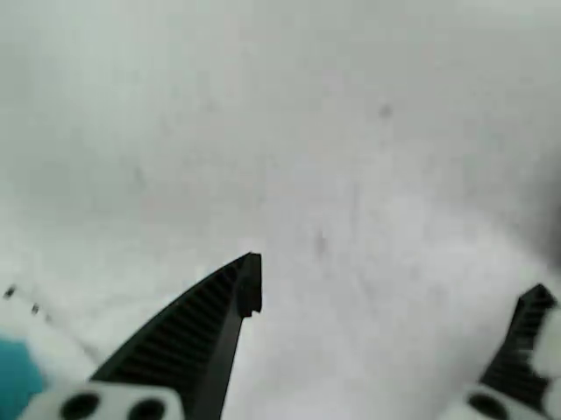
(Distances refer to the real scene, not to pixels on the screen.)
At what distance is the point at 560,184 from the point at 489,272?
57mm

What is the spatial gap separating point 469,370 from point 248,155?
0.521ft

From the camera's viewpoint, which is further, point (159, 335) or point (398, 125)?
point (398, 125)

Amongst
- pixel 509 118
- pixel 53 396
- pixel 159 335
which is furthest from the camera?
pixel 509 118

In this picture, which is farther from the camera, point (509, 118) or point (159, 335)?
point (509, 118)

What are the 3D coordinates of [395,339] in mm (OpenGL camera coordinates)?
(60, -67, -205)

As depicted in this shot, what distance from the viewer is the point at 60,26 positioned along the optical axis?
0.673 ft

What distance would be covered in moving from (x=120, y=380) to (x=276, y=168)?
14.0cm

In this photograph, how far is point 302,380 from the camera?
8.18 inches

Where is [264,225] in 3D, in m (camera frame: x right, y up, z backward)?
(-0.008, -0.008, -0.206)

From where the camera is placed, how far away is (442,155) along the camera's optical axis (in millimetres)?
201

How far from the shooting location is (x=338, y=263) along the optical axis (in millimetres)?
205

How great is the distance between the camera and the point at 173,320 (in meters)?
0.098

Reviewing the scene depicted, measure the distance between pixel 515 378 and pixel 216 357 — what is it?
0.064 meters

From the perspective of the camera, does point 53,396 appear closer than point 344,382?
Yes

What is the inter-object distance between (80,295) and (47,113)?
3.84 inches

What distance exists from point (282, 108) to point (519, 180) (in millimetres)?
125

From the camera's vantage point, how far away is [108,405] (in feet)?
0.231

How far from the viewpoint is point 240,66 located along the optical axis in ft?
0.664

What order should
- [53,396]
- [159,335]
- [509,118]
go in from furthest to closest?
1. [509,118]
2. [159,335]
3. [53,396]

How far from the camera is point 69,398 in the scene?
72mm

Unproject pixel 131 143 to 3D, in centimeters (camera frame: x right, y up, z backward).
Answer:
(-7.8, 3.5, -20.7)

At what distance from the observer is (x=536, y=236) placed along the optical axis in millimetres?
201
